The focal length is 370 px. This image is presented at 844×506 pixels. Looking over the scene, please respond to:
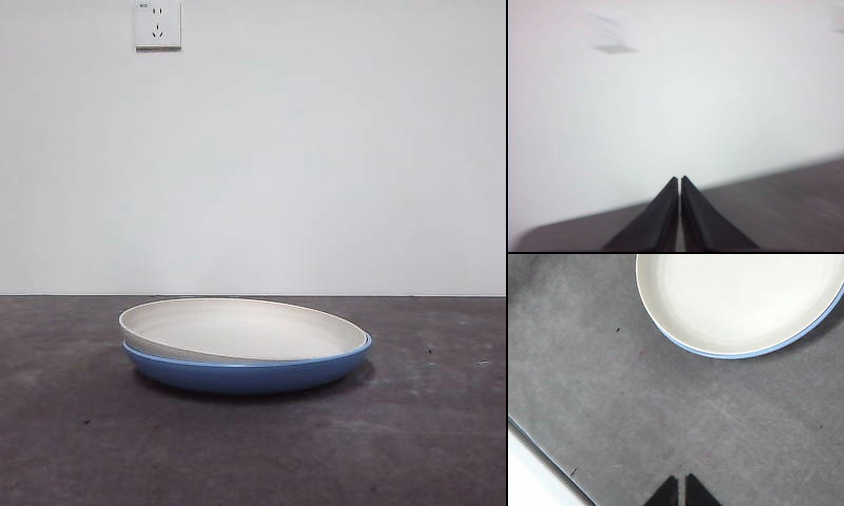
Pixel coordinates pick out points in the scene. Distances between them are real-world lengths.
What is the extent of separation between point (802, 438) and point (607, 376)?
20.7 centimetres

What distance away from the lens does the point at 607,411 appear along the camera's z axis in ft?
1.264

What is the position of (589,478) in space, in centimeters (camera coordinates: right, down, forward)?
(-8.5, 9.8, 36.7)

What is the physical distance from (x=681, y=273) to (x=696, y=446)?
0.601ft

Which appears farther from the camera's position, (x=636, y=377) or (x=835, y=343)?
(x=636, y=377)

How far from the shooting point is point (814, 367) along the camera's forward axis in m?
0.325

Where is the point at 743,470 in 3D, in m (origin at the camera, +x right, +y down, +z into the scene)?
(0.058, 0.079, 0.320)

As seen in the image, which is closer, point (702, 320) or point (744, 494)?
point (744, 494)

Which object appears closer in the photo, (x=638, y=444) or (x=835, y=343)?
(x=835, y=343)

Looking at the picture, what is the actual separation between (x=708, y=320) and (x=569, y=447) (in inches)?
7.62

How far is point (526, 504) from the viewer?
37.9cm

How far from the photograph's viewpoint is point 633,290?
1.388ft

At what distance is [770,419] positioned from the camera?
0.325 meters

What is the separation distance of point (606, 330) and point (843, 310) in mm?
240

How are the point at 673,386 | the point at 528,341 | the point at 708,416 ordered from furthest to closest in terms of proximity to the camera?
the point at 528,341 → the point at 673,386 → the point at 708,416

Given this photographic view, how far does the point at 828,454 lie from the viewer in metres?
0.300

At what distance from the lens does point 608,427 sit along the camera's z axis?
14.92 inches

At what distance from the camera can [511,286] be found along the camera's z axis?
1.609 feet

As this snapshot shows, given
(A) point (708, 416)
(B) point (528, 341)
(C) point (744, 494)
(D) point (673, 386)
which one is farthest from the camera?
(B) point (528, 341)

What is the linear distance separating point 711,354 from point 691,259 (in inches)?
4.71

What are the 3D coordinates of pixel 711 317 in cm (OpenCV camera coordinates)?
(3.5, -6.1, 36.9)

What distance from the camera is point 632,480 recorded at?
352 millimetres

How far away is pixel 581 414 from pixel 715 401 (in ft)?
0.478
